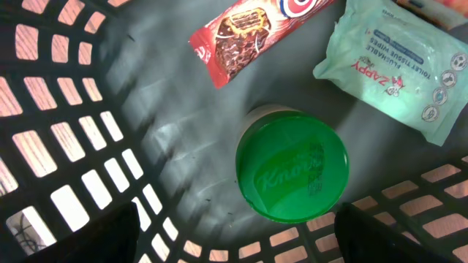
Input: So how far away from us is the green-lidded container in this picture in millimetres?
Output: Close to 138 millimetres.
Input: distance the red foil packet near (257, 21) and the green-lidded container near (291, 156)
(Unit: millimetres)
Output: About 111 millimetres, straight-line.
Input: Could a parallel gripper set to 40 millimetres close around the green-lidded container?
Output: No.
